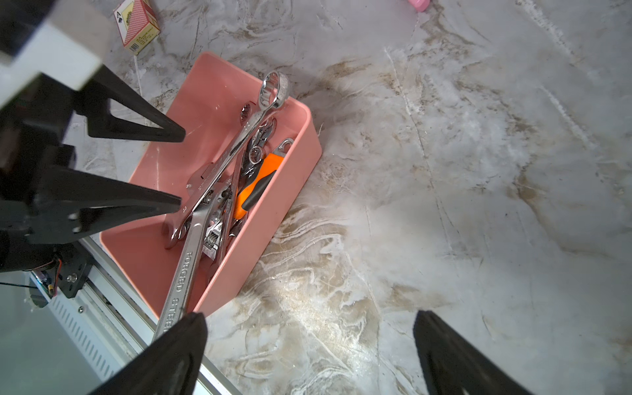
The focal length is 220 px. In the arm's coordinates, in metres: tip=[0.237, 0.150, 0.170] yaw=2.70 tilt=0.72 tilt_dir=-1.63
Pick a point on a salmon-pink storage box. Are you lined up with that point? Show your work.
Salmon-pink storage box: pixel (218, 88)
Spot straight below the gripper: (357, 275)
Error right in the picture: about -0.153 m
Error up in the picture: about 0.202 m
Picture right, in the arm's axes = (cos(yaw), sin(yaw)) = (cos(2.70), sin(2.70)) = (-0.904, 0.427)
Picture up, in the arm's axes = (-sin(yaw), cos(yaw)) = (-0.427, -0.904)
Move = error right * picture right + error up * picture up = -0.153 * (-0.904, 0.427) + 0.202 * (-0.427, -0.904) = (0.052, -0.248) m
Goal = tip + move = (0.237, 0.150) + (0.052, -0.248) = (0.289, -0.098) m
Distance to move = sqrt(0.052^2 + (-0.248)^2) = 0.253 m
Lined up (within 0.02 m)? 0.253 >= 0.02, so no
